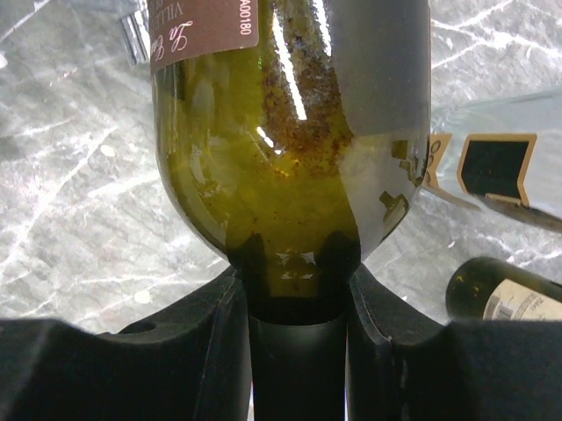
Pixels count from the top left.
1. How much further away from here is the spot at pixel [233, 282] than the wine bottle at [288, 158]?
2.3 cm
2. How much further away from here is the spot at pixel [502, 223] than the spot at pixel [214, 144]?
26.1 cm
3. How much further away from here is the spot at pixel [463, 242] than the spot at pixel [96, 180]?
7.4 cm
